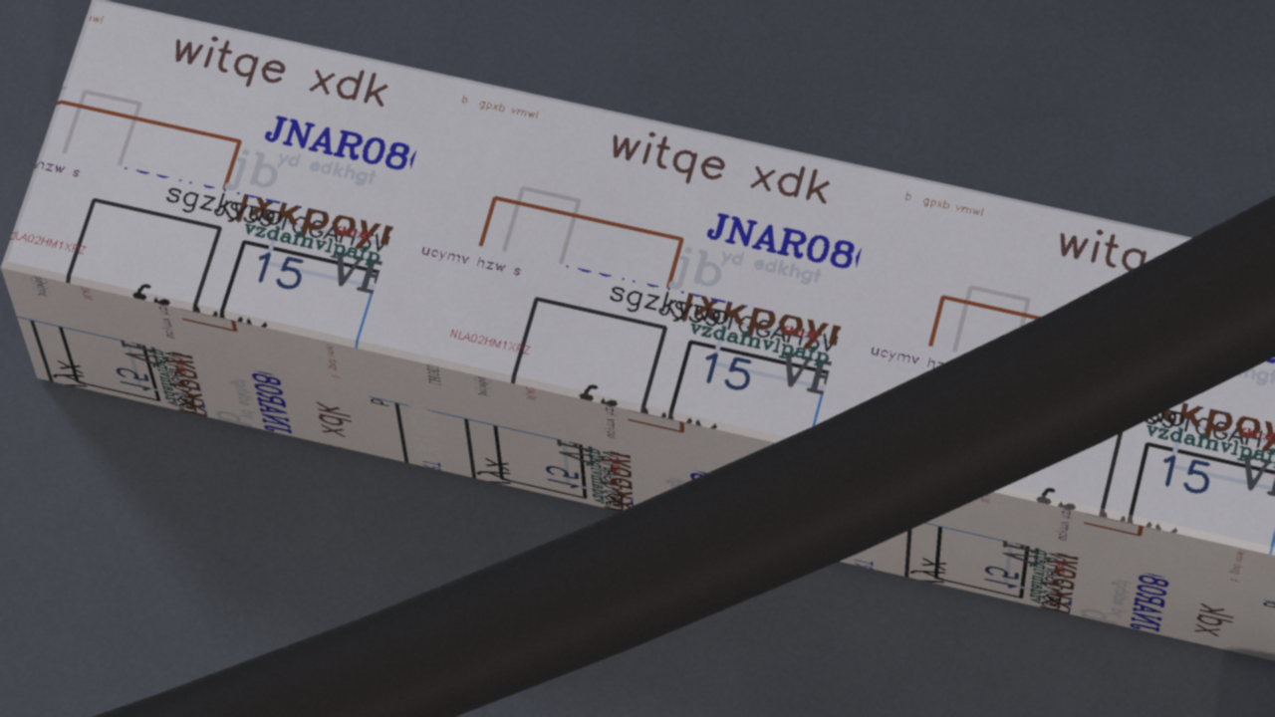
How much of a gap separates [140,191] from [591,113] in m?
0.063

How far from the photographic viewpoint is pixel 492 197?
0.673 m

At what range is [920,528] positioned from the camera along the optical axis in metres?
0.672

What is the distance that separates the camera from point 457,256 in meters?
0.669

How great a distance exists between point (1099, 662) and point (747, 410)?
0.215ft

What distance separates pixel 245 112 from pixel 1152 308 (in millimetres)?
315

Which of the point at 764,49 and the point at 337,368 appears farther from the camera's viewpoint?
the point at 764,49

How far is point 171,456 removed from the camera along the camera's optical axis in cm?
70.0

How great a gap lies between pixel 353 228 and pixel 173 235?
0.024m

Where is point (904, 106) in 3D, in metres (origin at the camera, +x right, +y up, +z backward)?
(0.039, 0.037, -0.720)

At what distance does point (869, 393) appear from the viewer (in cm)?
65.9

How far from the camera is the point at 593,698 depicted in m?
0.684

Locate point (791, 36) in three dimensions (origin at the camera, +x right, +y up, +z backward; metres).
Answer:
(0.023, 0.047, -0.725)

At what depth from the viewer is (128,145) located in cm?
67.7

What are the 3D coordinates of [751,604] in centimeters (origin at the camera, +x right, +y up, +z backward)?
(1.6, -3.4, -68.9)

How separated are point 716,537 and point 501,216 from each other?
267 millimetres

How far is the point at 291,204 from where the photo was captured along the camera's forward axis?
0.673 metres

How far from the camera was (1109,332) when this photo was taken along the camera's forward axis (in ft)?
1.255

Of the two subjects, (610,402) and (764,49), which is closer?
(610,402)
